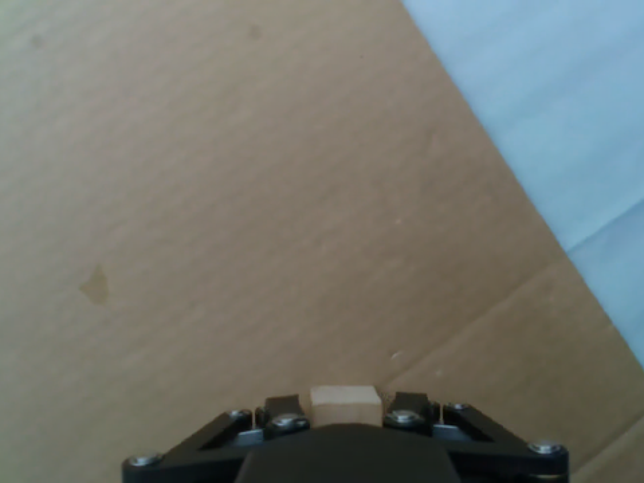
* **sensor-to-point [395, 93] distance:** 11.0 inches
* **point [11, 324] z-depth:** 10.7 inches
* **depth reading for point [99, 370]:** 10.7 inches
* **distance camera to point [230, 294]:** 10.8 inches
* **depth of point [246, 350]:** 10.8 inches
